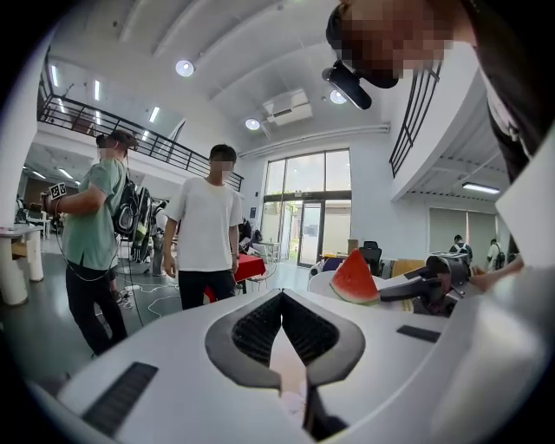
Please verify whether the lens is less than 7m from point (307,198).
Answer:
yes
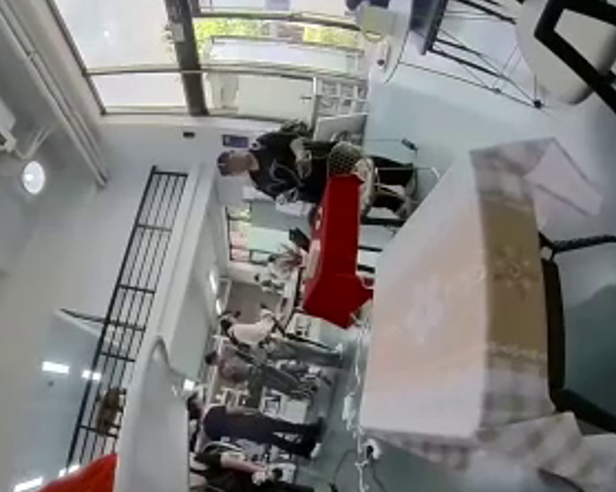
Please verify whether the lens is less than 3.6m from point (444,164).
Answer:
yes
